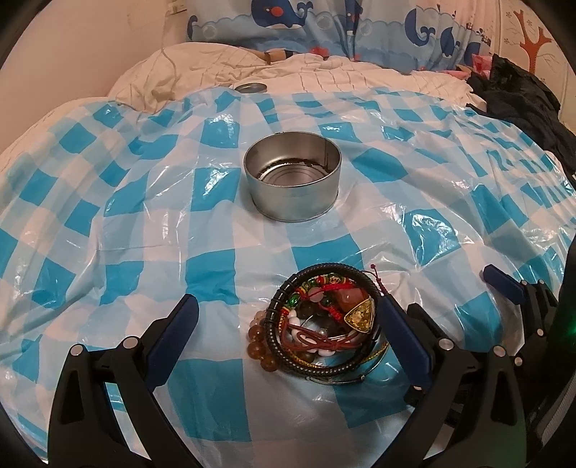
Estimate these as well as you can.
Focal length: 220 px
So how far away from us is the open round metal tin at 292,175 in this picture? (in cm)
It's 26 cm away.

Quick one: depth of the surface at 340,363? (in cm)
Depth: 12 cm.

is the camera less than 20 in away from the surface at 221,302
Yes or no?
Yes

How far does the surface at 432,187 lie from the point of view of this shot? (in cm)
It's roughly 21 cm from the lens.

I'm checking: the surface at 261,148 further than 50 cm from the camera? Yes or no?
No

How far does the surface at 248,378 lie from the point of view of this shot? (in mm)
110 mm or so.

